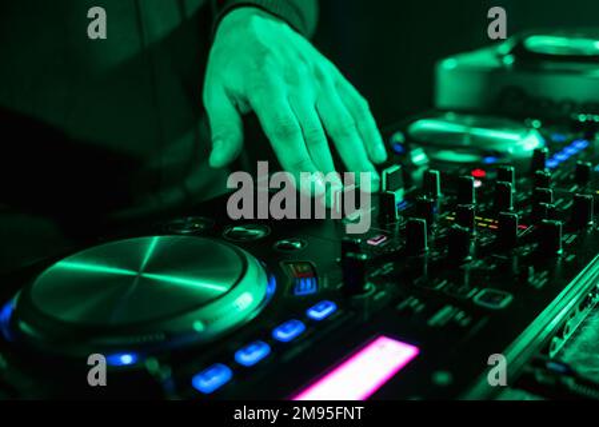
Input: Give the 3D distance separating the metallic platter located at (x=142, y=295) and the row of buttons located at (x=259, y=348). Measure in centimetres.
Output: 8.0 centimeters
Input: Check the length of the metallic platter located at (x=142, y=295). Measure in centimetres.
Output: 14.9 centimeters
